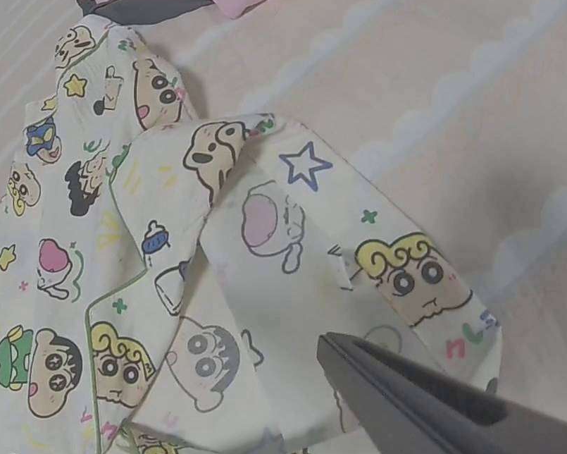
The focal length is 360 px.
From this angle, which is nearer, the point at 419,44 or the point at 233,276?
the point at 233,276

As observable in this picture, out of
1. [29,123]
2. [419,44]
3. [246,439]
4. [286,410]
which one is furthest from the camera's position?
[29,123]

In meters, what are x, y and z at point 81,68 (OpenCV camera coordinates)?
(-0.168, -0.137, 0.260)

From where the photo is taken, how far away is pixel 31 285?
0.755 ft

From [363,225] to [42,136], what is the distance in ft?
0.866

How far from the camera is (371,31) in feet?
0.691

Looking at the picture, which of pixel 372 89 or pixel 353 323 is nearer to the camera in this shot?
pixel 353 323

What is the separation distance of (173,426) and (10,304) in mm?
162

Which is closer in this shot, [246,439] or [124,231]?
[246,439]

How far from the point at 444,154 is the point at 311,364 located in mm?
113

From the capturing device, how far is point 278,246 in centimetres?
17.6

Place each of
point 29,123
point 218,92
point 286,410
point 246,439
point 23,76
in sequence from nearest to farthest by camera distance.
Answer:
1. point 286,410
2. point 246,439
3. point 218,92
4. point 29,123
5. point 23,76

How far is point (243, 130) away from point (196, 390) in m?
0.134

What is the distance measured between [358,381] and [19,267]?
26.7 centimetres

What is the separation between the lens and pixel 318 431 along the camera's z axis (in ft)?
0.463

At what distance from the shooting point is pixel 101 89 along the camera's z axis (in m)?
0.257

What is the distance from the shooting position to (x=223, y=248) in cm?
17.5

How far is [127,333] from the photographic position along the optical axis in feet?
0.615

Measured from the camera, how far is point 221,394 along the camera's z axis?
7.01 inches

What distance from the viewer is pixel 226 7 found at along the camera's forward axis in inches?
9.54

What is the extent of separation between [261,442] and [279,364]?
0.151 ft

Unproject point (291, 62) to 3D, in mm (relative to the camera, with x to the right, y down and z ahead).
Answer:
(9, -102, 222)

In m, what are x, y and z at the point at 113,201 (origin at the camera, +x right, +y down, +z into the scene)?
(-0.095, -0.013, 0.192)
